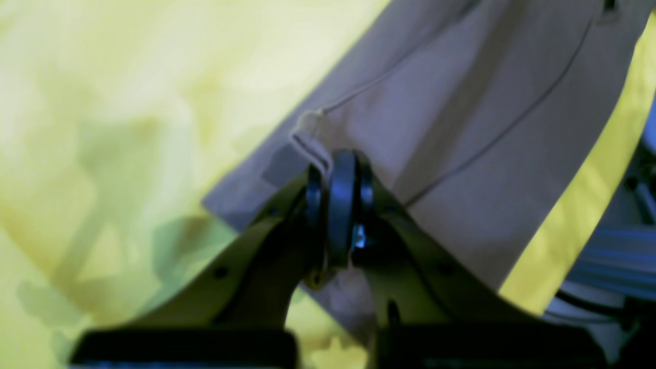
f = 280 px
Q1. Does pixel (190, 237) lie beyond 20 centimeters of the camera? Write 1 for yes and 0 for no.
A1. 0

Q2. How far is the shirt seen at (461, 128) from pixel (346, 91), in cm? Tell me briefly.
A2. About 8.7 centimeters apart.

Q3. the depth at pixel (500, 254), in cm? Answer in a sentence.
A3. Pixel (500, 254) sits about 19.5 centimeters away.

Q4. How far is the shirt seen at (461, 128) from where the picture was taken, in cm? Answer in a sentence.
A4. It's roughly 19.4 centimeters from the lens.

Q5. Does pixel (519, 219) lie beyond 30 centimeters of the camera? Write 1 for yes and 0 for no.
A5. 0

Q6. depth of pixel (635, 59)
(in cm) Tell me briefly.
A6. Estimated at 28.8 centimeters.

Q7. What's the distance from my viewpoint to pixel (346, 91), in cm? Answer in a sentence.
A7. It's roughly 17.0 centimeters from the lens.

